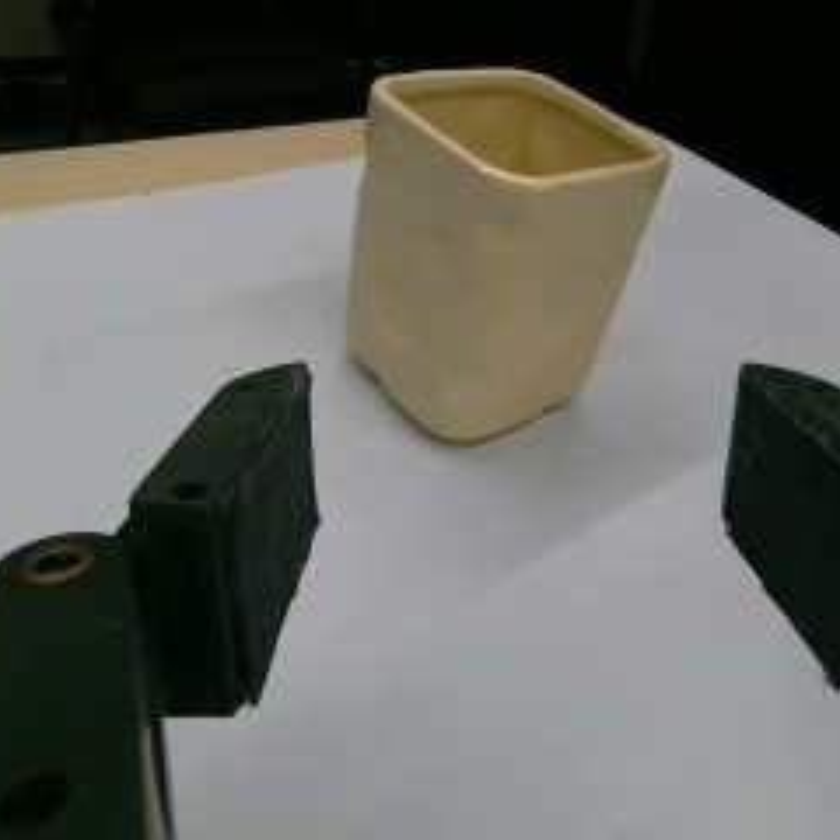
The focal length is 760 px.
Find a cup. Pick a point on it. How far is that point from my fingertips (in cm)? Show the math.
Where the fingertips would meet: pixel (537, 471), depth ≈ 11.4 cm
Cup: pixel (512, 183), depth ≈ 21.5 cm
Forward = object depth - fingertip depth = 21.5 - 11.4 = 10.1 cm
Right of the fingertips ≈ 0.2 cm
Down from the fingertips ≈ -7.4 cm
Straight-line distance = √(forward² + right² + down²) = √(10.1² + 0.2² + (-7.4)²) = 12.5 cm
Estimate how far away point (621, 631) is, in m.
0.240
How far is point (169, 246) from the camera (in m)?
0.353
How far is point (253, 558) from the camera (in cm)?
8.1
